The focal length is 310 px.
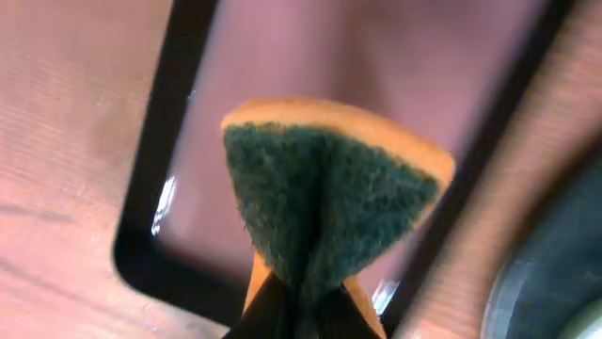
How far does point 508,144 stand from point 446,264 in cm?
9.0

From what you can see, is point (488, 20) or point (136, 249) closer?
point (488, 20)

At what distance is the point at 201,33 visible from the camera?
0.186 meters

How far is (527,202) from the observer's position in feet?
0.650

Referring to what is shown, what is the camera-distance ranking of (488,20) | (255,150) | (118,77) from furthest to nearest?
(118,77) > (488,20) > (255,150)

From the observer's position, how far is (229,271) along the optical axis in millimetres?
226

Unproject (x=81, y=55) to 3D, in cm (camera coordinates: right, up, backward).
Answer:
(-14.8, 7.6, -20.1)

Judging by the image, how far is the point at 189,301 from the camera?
7.81 inches

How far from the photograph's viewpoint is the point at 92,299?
0.248 metres

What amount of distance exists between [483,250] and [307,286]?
188 millimetres

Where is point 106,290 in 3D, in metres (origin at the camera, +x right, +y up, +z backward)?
(-0.159, -0.097, -0.244)

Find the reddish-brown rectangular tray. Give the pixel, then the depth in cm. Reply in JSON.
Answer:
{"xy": [310, 56], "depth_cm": 18.6}

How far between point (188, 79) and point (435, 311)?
9.27 inches

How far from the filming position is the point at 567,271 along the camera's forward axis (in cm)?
20.1

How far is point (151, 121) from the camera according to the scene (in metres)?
0.175

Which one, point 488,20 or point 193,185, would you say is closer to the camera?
point 488,20

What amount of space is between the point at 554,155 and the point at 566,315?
114 mm

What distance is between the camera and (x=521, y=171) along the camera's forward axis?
7.63 inches
